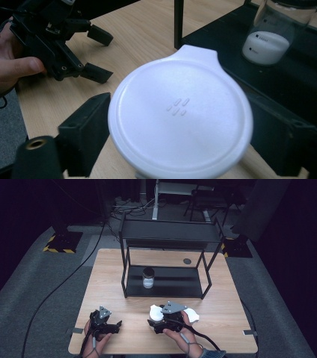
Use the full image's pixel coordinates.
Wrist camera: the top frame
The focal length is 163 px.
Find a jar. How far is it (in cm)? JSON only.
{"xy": [267, 41], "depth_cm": 20.6}
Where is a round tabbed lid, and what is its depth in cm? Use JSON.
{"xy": [179, 115], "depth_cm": 6.0}
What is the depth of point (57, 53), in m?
0.197
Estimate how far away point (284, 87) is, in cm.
21.0
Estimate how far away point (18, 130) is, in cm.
87.4
